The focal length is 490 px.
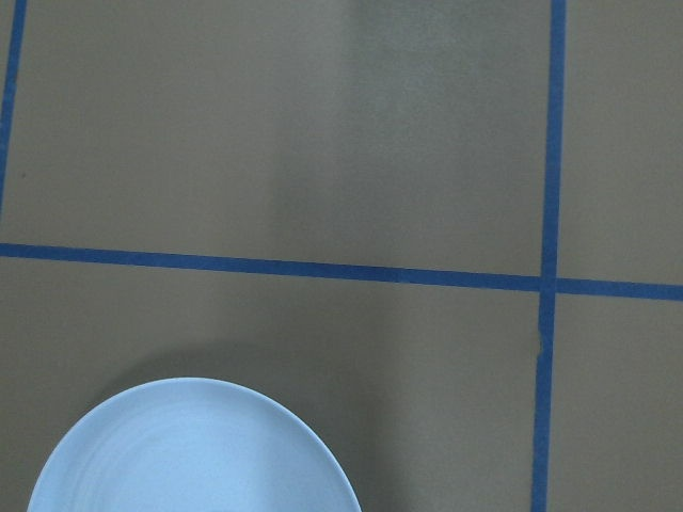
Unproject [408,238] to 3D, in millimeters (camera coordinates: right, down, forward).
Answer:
(46, -11, 340)

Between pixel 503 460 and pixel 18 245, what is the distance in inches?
14.93

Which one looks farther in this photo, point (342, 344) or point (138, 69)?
point (138, 69)

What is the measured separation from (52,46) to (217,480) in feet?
1.131

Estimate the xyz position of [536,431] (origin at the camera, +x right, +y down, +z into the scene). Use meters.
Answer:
(0.128, 0.117, 0.325)

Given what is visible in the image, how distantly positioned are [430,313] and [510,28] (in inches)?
8.07

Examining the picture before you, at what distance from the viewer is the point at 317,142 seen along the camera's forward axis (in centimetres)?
35.0

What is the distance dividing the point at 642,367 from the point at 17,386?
0.439 metres

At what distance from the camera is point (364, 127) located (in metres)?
0.347

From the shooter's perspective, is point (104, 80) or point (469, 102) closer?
point (469, 102)

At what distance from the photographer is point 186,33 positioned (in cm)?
36.4

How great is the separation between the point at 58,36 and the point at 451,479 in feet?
1.418

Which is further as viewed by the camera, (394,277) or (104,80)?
(104,80)

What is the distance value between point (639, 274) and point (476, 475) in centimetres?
17.1

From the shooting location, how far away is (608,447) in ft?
1.049

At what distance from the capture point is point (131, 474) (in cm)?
34.4

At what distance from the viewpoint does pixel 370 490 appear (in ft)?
1.097

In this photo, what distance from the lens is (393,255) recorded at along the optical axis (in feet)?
1.116

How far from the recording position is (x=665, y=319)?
12.62 inches

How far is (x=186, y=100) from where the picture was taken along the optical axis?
0.361 meters

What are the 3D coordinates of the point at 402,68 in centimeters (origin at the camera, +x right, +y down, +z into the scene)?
(4.3, -13.1, 34.7)
